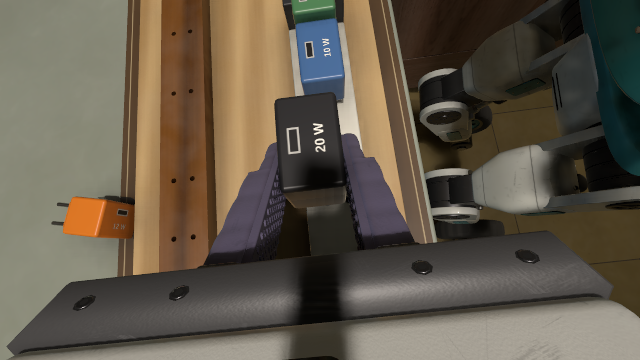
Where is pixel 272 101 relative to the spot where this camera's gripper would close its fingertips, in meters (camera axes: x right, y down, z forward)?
(-0.049, -0.070, 0.130)

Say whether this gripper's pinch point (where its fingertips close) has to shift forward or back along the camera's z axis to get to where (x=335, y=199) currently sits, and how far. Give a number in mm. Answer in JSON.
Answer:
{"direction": "back", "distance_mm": 19}

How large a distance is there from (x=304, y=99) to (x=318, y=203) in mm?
66

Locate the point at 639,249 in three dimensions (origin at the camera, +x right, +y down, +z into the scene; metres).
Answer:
(1.119, 0.243, 1.062)

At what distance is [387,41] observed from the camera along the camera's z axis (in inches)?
14.04

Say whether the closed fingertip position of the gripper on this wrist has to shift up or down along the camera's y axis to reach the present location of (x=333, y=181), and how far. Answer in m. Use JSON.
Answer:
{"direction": "down", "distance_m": 0.018}

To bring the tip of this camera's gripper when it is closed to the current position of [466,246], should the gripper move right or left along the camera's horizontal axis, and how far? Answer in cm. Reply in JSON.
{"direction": "right", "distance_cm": 4.0}

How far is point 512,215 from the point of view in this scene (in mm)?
1117

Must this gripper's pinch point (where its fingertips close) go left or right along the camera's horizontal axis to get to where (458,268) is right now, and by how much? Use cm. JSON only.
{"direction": "right", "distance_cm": 3.6}

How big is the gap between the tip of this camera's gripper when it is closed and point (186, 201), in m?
0.16

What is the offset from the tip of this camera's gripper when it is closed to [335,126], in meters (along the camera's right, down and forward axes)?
(0.012, -0.012, -0.042)

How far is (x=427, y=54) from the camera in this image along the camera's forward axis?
96.4cm

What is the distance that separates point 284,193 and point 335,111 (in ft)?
0.17

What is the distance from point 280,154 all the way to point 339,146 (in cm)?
3.2

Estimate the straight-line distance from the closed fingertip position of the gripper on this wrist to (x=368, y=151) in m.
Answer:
0.12

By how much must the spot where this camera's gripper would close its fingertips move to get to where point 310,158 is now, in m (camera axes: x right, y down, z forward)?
(-0.001, 0.006, -0.046)

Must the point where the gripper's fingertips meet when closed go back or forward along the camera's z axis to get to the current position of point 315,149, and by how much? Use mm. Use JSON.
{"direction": "back", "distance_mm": 45}

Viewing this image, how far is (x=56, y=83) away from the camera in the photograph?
0.38 m

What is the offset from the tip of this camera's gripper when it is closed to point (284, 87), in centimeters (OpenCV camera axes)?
(-3.6, -8.6, 13.3)

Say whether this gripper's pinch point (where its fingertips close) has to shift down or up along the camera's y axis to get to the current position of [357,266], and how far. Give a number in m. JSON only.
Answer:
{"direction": "down", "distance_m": 0.039}
